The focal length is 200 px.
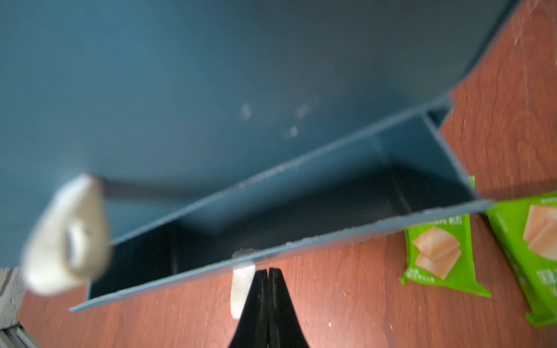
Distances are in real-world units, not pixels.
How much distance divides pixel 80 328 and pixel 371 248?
464mm

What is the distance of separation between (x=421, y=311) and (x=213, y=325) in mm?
204

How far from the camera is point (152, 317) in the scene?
0.262 metres

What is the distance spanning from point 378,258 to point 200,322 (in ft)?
0.684

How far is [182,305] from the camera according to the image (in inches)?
9.68

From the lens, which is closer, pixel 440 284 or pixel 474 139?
pixel 440 284

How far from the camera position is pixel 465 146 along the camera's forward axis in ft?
0.542

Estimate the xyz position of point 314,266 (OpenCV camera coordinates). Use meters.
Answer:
(0.043, 0.085, 0.189)

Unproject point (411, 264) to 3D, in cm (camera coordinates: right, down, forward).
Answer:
(10.5, 6.5, 14.6)

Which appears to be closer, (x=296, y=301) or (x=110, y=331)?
(x=296, y=301)

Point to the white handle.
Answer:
(241, 282)

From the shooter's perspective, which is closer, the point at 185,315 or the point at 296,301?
the point at 296,301

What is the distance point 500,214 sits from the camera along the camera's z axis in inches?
5.29

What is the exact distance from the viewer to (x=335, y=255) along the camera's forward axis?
7.23 inches

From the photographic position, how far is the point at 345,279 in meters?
0.176

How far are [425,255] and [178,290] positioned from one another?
0.273 meters

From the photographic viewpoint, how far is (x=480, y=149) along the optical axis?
0.160 meters

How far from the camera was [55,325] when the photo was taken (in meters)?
0.350
